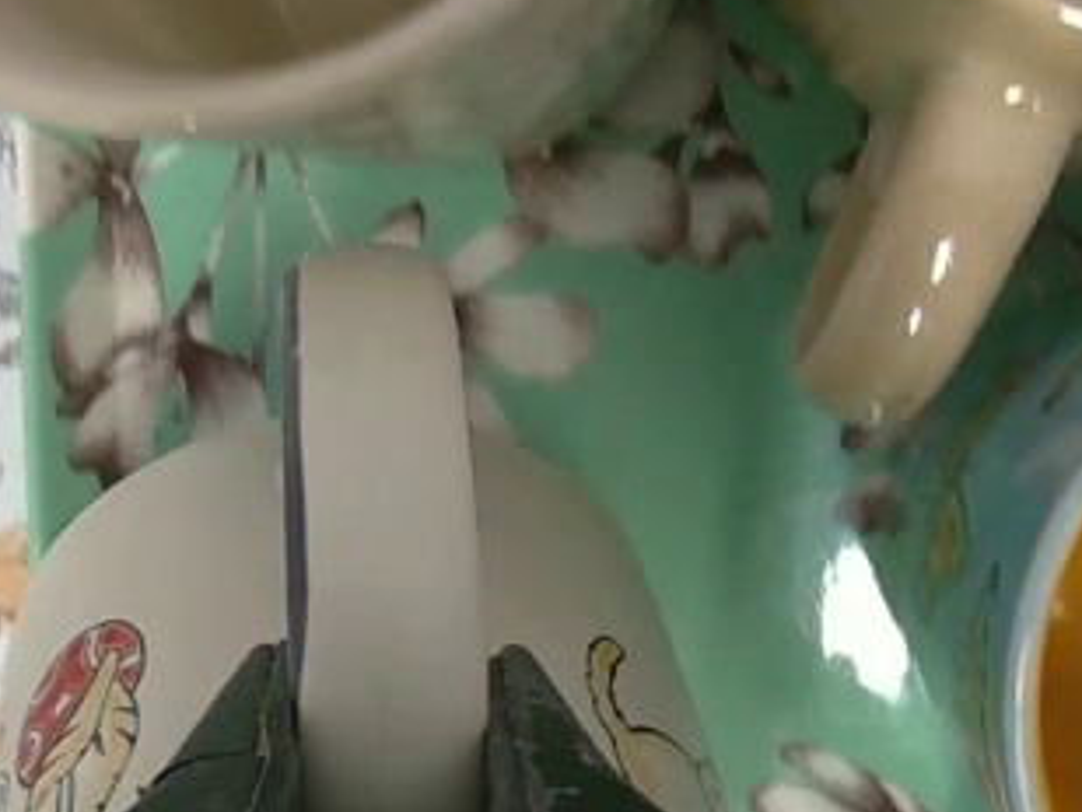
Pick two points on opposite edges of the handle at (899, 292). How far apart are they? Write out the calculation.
Real span ≈ 4.3 cm
Opposite edges: (843, 413), (1003, 70)
Span in the image = √((1003 − 843)² + (413 − 70)²) = 378 px
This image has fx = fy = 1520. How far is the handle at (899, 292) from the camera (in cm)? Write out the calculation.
Depth = focal length × real span ÷ span in the image = 1520 × 4.3 ÷ 378 = 17.3 cm
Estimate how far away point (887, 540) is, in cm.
25.0
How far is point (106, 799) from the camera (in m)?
0.155
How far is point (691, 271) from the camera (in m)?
0.252
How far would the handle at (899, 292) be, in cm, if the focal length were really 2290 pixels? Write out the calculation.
Depth = focal length × real span ÷ span in the image = 2290 × 4.3 ÷ 378 = 26.1 cm
